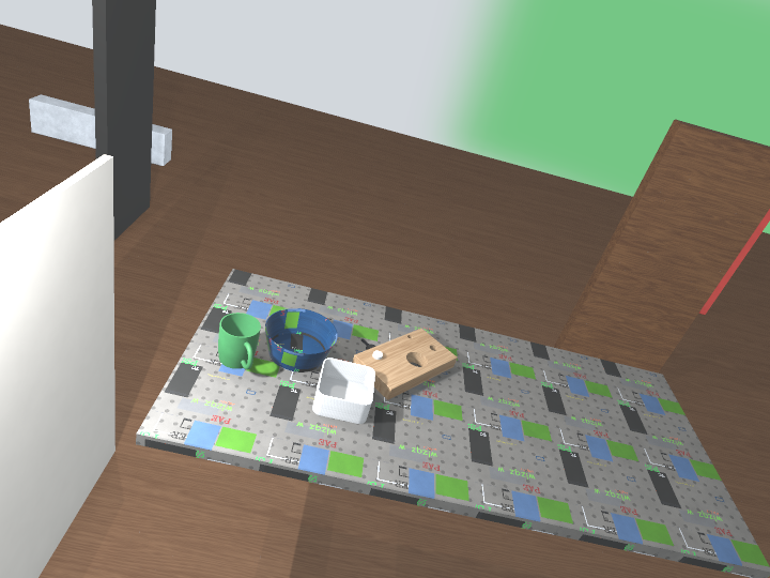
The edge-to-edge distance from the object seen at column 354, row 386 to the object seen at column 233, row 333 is 5.1 inches.
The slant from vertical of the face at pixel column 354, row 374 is 0 degrees.
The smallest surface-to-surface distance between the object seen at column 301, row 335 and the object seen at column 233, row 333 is 0.6 inches.
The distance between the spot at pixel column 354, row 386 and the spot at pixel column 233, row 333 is 10.5 inches.
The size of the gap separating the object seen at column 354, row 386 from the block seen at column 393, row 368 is 0.5 inches.
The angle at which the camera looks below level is 31 degrees.
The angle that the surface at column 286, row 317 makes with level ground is 77 degrees.
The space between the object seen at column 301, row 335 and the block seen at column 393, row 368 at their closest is 2.0 inches.
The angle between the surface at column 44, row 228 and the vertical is 0 degrees.
